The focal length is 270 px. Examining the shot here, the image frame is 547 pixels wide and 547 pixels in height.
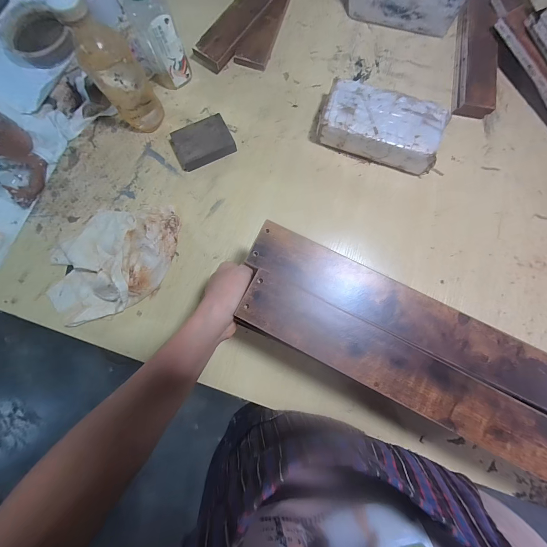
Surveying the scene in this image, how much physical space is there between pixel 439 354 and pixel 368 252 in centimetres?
20.7

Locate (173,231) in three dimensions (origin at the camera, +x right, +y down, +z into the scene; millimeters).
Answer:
(-170, -73, 458)

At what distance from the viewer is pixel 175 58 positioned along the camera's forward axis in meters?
0.452

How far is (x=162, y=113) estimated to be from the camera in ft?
1.610

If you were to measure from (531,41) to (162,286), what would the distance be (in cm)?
79.8

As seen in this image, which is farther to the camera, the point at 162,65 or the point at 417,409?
the point at 162,65

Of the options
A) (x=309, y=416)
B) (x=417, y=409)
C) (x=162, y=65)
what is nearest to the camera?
(x=417, y=409)

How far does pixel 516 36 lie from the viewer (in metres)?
0.465

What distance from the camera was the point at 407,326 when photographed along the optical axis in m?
0.311

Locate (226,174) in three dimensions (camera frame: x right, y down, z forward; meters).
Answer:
(-0.085, -0.183, 0.486)

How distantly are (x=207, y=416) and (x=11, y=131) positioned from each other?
49.44 inches

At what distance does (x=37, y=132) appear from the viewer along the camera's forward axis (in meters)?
0.503

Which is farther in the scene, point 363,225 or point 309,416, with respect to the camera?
point 363,225

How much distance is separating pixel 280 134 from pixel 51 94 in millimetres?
457

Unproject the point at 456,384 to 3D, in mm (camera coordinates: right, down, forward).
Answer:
(197, 118, 288)

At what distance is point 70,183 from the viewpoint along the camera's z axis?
19.04 inches

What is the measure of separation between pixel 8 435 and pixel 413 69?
198.4 centimetres

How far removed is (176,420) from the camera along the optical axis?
49.92 inches

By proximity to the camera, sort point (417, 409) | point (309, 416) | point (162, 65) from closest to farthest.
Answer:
point (417, 409), point (309, 416), point (162, 65)

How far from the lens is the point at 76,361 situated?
121.9 centimetres

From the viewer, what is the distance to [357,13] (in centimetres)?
51.9

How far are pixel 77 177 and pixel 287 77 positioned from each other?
1.448 feet
